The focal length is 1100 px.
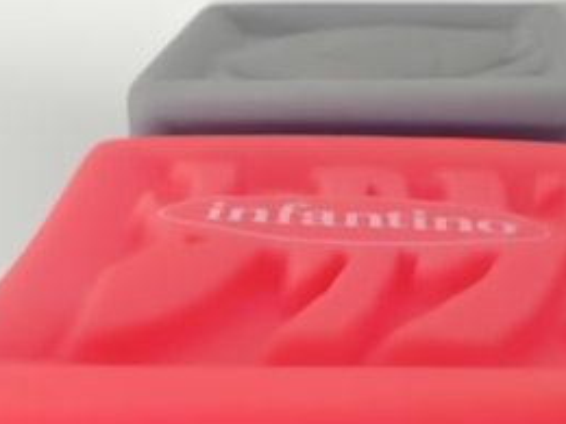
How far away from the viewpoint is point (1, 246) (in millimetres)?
185

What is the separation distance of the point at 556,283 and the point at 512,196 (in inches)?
0.72

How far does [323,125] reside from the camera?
0.121 meters

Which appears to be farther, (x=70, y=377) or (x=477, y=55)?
(x=477, y=55)

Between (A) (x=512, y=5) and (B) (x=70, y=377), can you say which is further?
(A) (x=512, y=5)

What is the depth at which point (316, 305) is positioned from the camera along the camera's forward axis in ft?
0.262

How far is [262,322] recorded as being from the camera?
0.264 ft

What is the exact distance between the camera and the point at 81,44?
0.172m

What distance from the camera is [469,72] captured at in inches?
5.01

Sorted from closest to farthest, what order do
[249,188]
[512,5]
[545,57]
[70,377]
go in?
[70,377] < [249,188] < [545,57] < [512,5]

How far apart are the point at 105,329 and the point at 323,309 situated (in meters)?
0.015

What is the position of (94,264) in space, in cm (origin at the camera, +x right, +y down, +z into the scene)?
(-1.4, 0.4, 8.7)

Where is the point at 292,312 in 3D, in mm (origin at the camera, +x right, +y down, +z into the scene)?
(1, 7, 81)

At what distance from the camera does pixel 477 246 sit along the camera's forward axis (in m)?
0.087

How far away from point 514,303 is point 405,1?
0.094 metres

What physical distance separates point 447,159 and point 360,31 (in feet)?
0.180

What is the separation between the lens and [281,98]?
12.1cm

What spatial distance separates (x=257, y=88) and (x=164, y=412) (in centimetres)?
5.8

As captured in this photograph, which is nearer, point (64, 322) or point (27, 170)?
point (64, 322)

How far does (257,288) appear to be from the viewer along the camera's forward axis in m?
0.083

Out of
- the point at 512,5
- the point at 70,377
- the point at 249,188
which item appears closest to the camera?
the point at 70,377

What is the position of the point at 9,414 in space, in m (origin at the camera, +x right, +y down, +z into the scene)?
(-0.017, 0.012, 0.071)
